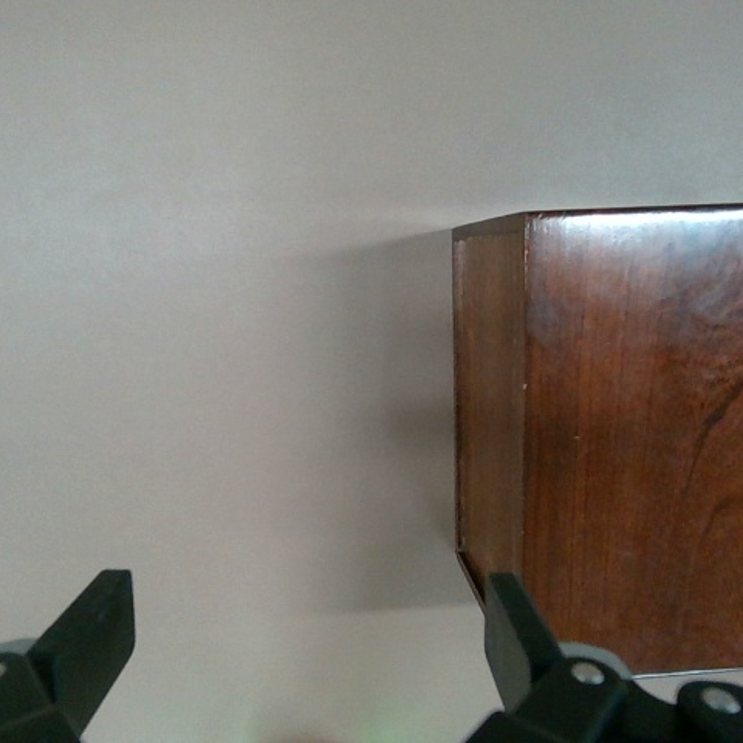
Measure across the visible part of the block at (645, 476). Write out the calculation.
Actual span ≈ 33.4 cm
Endpoints: (645, 209), (645, 671)
Span in pixels = 671 − 209 = 462 px
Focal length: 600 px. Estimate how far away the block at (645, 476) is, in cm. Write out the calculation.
Distance from the camera = focal length × actual span ÷ span in pixels = 600 × 33.4 ÷ 462 = 43.4 cm
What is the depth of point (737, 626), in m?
0.44
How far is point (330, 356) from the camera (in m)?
0.60
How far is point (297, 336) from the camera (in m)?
0.60
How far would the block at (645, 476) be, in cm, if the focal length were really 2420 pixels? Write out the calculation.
Distance from the camera = focal length × actual span ÷ span in pixels = 2420 × 33.4 ÷ 462 = 175.0 cm
